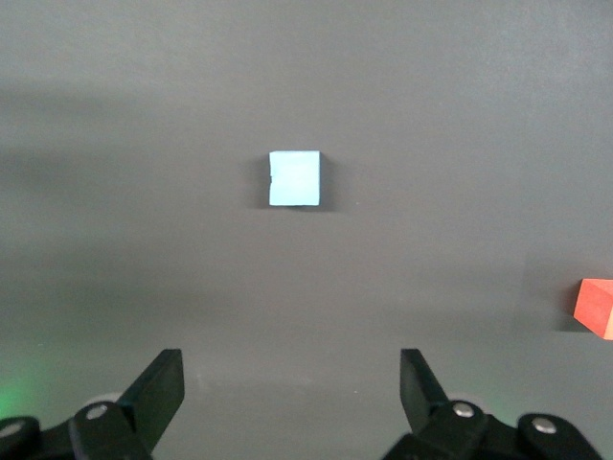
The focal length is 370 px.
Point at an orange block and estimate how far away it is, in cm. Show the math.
Position in the image: (595, 301)
Edge pixels: (593, 279), (593, 332)
Apparent size = 332 - 279 = 53 px
Real size ~ 7.2 cm
Distance from the camera = focal length * real size / apparent size = 370 * 7.2 / 53 = 50.3 cm
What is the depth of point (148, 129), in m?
0.47
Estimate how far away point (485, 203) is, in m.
0.50
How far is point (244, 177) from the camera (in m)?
0.49
